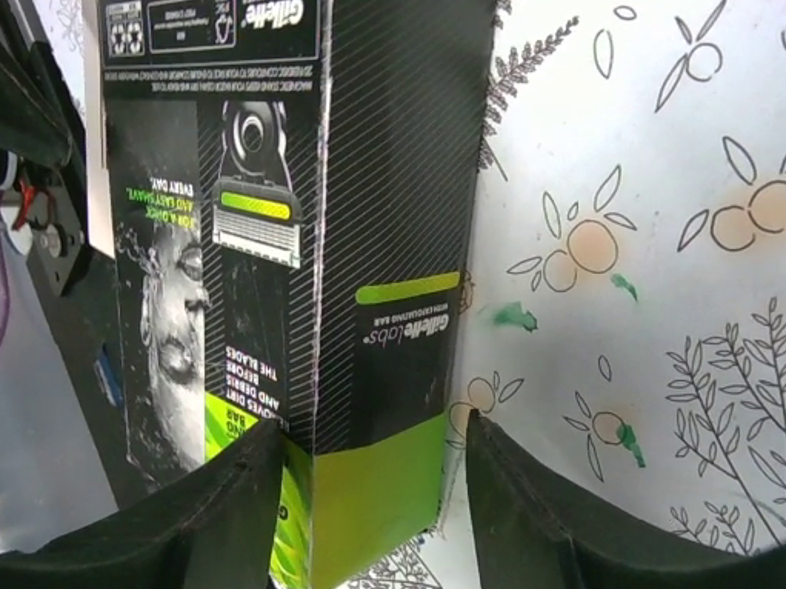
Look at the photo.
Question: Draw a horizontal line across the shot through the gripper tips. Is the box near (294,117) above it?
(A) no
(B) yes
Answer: (B)

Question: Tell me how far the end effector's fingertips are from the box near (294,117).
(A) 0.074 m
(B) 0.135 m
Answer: (A)

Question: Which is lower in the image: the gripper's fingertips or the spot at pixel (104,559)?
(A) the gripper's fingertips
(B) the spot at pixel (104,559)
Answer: (B)

